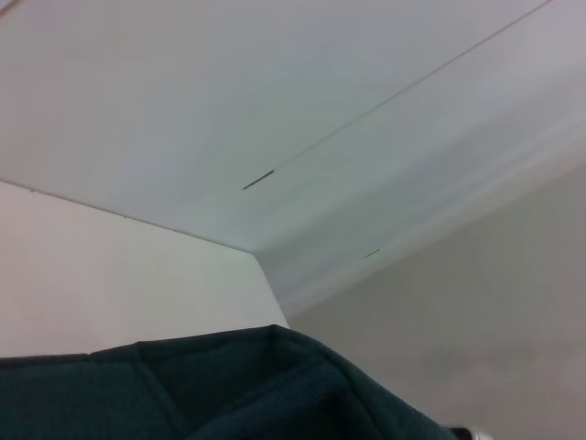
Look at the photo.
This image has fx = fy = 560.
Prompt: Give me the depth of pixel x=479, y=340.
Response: 56 inches

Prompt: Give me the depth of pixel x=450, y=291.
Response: 57 inches

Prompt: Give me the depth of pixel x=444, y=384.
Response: 57 inches

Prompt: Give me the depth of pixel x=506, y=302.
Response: 55 inches

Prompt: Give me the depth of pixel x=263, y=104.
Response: 19 inches

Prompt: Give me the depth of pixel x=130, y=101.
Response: 16 inches

